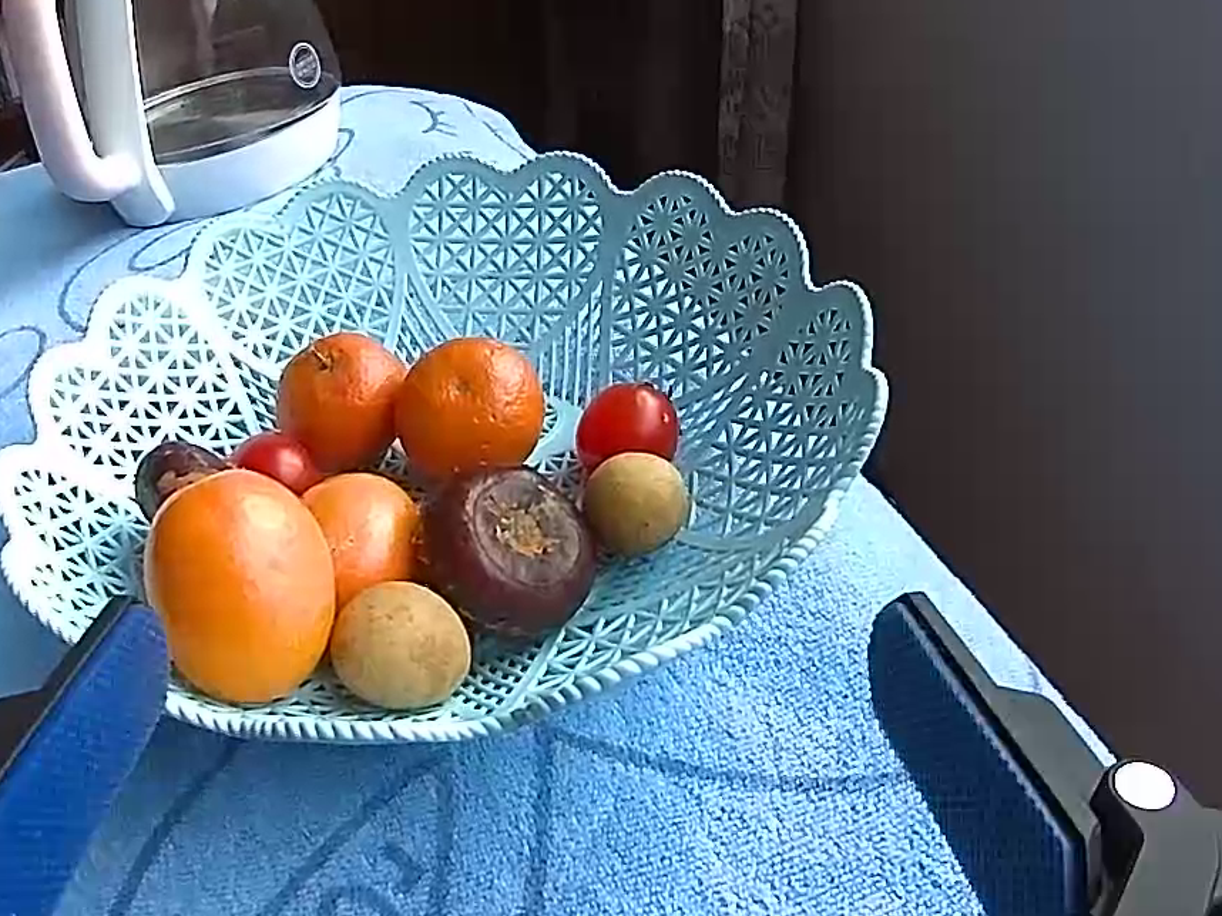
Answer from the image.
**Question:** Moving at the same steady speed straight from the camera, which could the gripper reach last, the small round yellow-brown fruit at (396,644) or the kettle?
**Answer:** The kettle

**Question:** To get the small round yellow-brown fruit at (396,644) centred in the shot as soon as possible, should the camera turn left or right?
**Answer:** Left

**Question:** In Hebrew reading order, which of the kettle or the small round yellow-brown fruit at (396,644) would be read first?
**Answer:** The small round yellow-brown fruit

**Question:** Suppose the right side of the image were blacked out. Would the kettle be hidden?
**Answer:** No

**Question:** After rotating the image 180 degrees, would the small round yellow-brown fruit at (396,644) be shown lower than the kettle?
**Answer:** No

